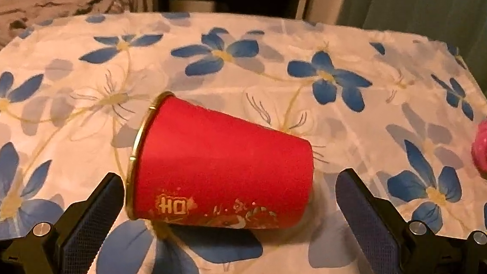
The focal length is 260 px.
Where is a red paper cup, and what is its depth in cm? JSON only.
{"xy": [203, 166], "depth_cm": 11.3}
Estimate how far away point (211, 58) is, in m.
0.284
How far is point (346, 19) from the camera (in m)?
1.098
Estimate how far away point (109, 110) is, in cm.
20.8
